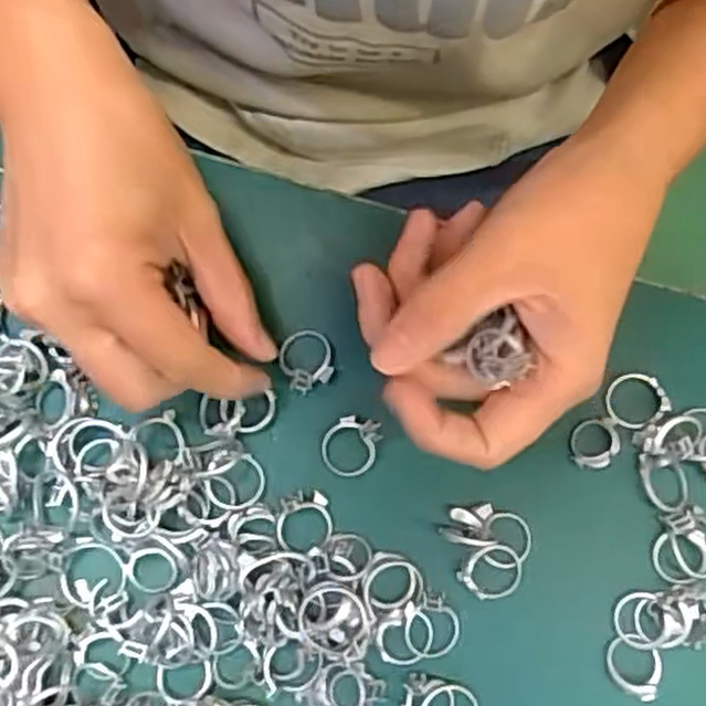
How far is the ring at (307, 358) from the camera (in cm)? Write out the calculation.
Opposite edges: (305, 329), (305, 394)
True size ≈ 2.5 cm
Size in the image = 394 - 329 = 65 px
Focal length ≈ 820 px
Depth = focal length · true size / size in the image = 820 · 2.5 / 65 = 31.5 cm
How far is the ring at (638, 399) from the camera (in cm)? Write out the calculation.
Opposite edges: (603, 403), (671, 403)
True size ≈ 2.6 cm
Size in the image = 671 - 603 = 68 px
Depth = focal length · true size / size in the image = 820 · 2.6 / 68 = 31.4 cm
